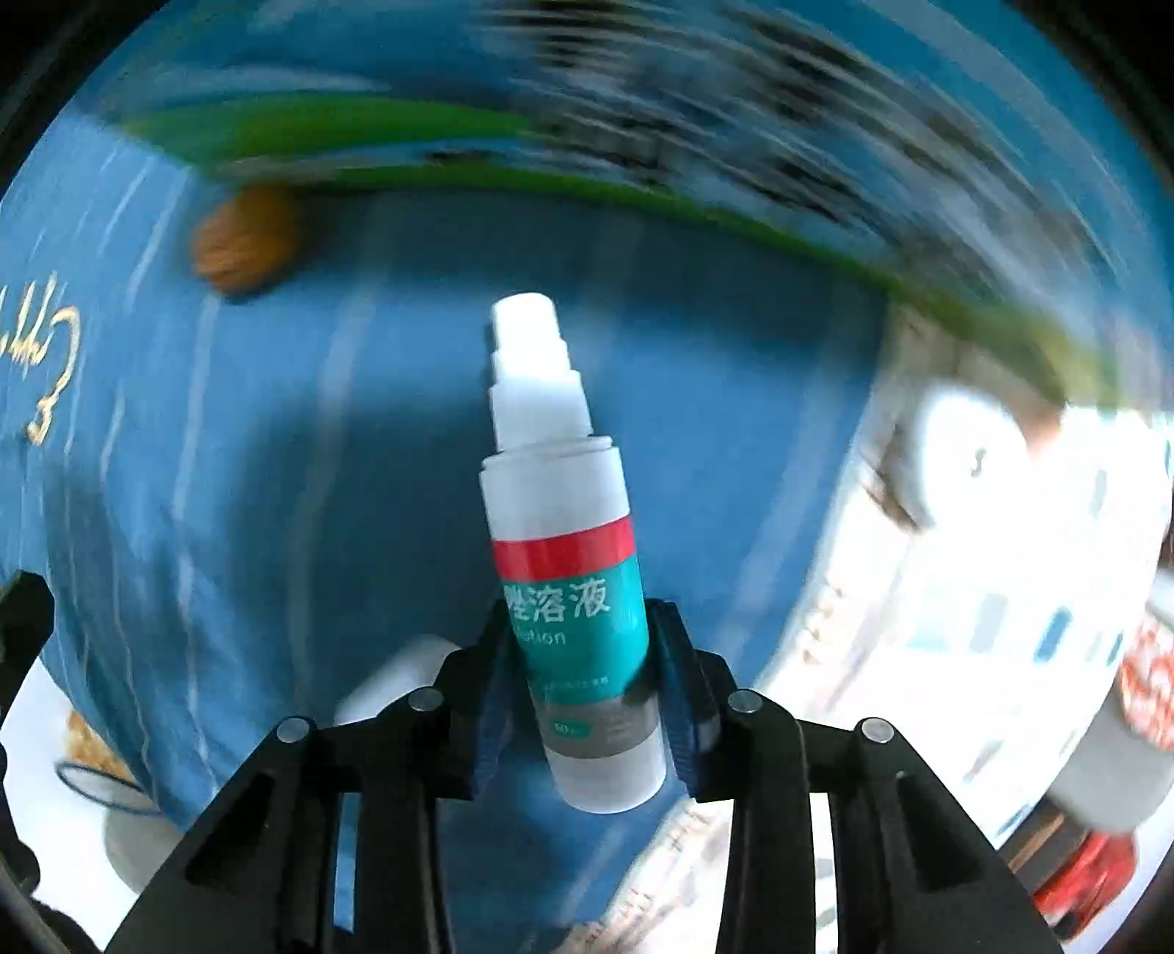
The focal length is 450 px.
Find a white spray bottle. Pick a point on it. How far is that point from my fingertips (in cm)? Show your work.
Where the fingertips would meet: at (587, 623), depth ≈ 12.9 cm
White spray bottle: at (562, 544), depth ≈ 8.7 cm
Forward = object depth - fingertip depth = 8.7 - 12.9 = -4.2 cm
Right of the fingertips ≈ -0.5 cm
Down from the fingertips ≈ -2.8 cm
Straight-line distance = √(forward² + right² + down²) = √((-4.2)² + (-0.5)² + (-2.8)²) = 5.1 cm
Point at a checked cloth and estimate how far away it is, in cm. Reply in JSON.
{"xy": [954, 624], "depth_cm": 11.1}
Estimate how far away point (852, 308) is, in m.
0.099
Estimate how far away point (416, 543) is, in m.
0.111
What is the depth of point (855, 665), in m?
0.113
